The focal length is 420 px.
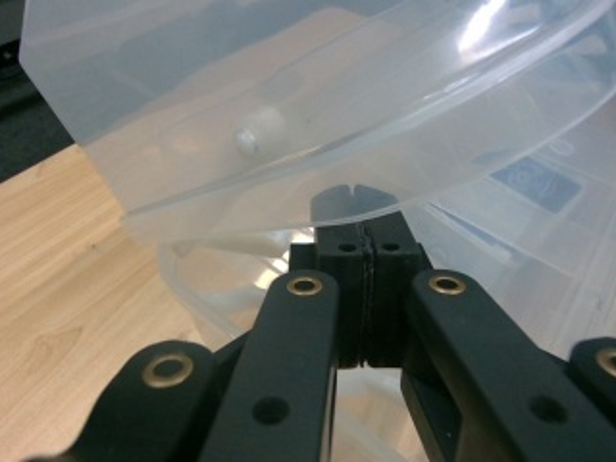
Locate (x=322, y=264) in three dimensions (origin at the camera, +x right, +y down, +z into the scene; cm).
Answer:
(0.3, 0.7, 8.8)

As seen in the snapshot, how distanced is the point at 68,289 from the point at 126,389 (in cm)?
28.6

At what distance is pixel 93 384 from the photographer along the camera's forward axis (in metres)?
0.26

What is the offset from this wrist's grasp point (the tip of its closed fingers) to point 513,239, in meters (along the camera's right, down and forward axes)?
(0.152, 0.005, 0.220)

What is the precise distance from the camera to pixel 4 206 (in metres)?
0.36

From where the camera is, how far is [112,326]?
0.28 meters

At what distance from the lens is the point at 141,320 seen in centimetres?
28.5

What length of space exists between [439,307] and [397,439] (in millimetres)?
197

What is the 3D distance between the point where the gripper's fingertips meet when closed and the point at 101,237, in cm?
28.5

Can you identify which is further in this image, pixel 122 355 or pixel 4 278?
pixel 4 278

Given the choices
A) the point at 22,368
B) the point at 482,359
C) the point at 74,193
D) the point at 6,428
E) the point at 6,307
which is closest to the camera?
the point at 482,359

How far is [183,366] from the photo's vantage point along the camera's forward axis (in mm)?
62

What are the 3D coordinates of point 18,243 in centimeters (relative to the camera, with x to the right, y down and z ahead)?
(-22.6, 1.0, 33.1)

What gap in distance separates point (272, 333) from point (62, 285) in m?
0.29

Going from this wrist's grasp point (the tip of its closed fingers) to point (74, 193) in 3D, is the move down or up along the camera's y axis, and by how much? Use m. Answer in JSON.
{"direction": "up", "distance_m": 0.035}

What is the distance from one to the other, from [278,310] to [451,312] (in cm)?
2.9

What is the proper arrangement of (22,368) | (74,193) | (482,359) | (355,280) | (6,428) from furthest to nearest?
(74,193) → (22,368) → (6,428) → (355,280) → (482,359)

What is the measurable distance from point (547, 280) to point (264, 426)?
1.041 feet

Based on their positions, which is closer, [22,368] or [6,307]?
[22,368]

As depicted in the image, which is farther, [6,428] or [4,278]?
[4,278]

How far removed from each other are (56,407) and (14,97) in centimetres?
181.3

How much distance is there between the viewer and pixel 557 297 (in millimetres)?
297

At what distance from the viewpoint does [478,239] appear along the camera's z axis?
331 mm

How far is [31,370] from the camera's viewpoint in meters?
0.26

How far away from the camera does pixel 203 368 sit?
0.06 meters

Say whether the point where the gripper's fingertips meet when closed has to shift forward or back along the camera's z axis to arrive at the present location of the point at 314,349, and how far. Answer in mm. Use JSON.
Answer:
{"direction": "back", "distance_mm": 49}

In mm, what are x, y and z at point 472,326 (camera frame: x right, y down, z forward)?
(26, 15, 65)
